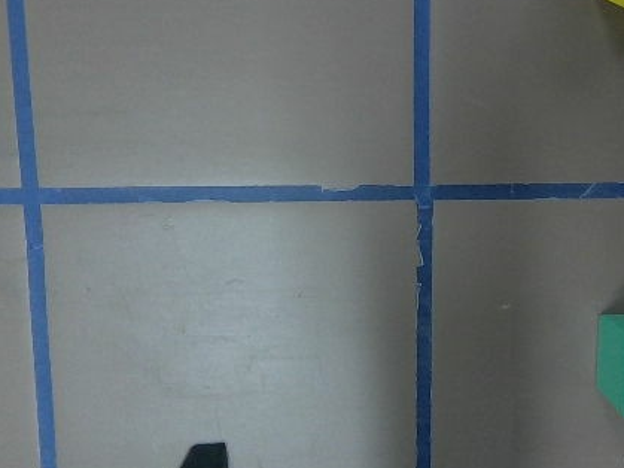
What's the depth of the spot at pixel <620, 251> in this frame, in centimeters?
About 42.5 centimeters
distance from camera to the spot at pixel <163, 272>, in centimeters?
About 44.6 centimeters
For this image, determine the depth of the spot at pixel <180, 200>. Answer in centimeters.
About 43.7 centimeters
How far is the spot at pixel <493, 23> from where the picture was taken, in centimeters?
About 40.7 centimeters
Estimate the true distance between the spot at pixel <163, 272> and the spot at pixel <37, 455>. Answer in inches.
About 5.8 inches
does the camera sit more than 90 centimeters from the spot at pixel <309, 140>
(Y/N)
N
